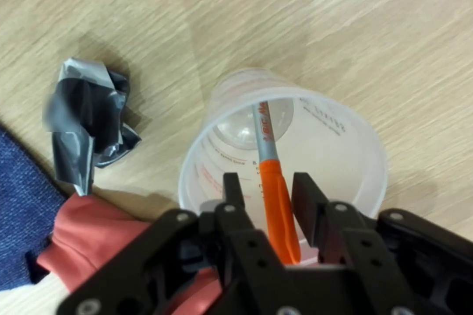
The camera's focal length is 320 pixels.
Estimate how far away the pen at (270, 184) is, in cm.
17.9
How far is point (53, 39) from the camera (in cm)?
21.5
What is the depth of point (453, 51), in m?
0.226
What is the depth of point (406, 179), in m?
0.275
